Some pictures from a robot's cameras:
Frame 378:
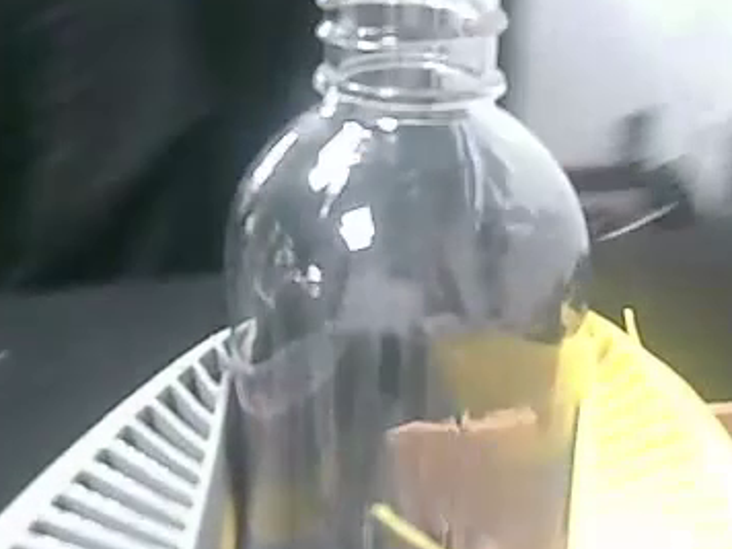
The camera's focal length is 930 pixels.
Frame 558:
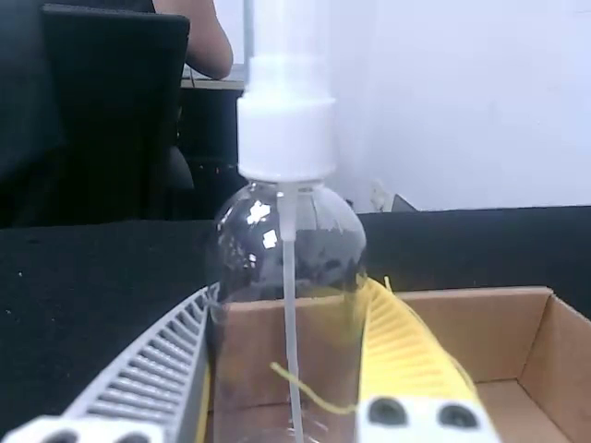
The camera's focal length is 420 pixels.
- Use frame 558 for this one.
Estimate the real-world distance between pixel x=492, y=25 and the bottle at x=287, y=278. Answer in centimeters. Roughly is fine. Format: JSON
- {"result_cm": 114}
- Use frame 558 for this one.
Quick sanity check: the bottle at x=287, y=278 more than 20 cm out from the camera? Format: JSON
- {"result": false}
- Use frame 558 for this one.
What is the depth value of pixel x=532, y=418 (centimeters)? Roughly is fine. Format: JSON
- {"result_cm": 19}
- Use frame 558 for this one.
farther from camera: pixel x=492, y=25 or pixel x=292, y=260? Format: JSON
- {"result": "pixel x=492, y=25"}
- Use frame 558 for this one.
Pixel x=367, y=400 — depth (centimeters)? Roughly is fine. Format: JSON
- {"result_cm": 8}
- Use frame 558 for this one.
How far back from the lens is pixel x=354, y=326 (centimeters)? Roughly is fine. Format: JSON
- {"result_cm": 10}
